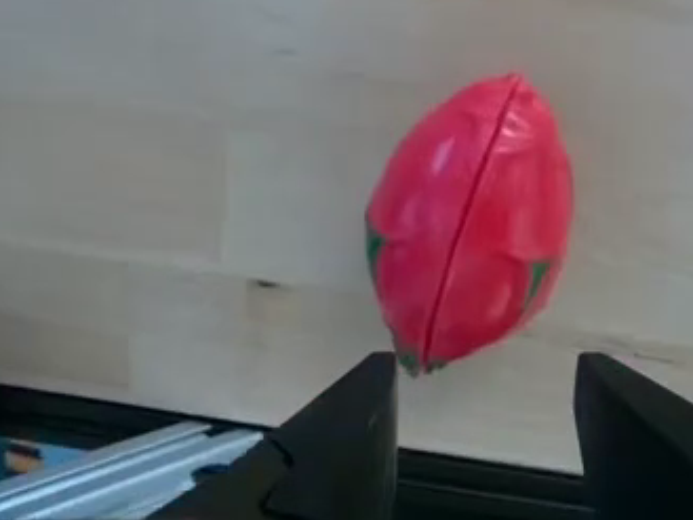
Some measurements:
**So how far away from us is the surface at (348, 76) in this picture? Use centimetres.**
Approximately 18.2 cm.

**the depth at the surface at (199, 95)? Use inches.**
About 7.6 in from the camera.

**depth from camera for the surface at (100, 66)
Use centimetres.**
19.6 cm from the camera.

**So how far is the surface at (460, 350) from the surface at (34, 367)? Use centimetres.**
Around 16.0 cm.

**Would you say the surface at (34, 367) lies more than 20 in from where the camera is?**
Nope.

